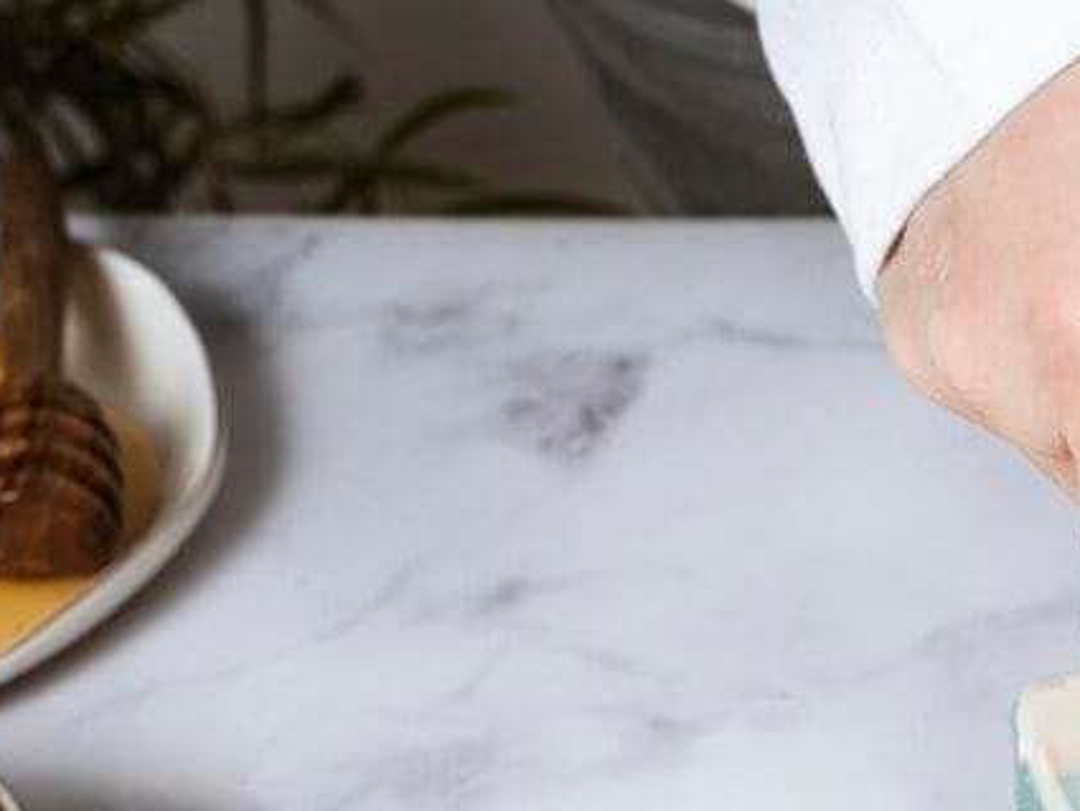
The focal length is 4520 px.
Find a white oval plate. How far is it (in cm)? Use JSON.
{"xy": [118, 372], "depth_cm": 85.4}
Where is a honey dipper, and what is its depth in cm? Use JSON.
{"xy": [34, 408], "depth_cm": 79.0}
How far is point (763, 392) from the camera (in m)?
0.863
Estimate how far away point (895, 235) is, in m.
0.653
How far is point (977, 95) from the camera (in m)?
0.629
